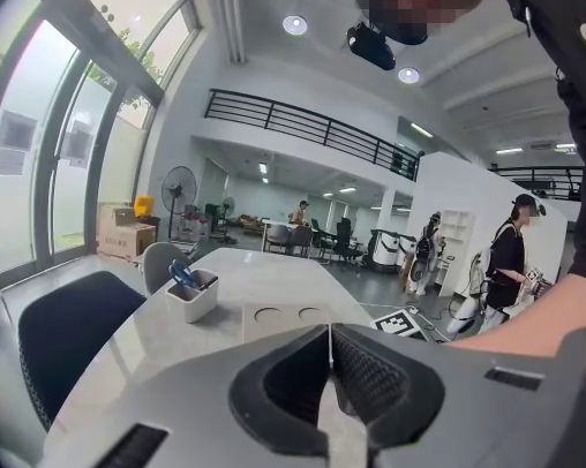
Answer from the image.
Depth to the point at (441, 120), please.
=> 353.4 cm
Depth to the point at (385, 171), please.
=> 368.2 cm
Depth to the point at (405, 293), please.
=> 236.6 cm
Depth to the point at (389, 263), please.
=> 331.2 cm
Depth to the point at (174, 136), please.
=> 261.1 cm
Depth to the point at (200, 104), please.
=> 296.1 cm
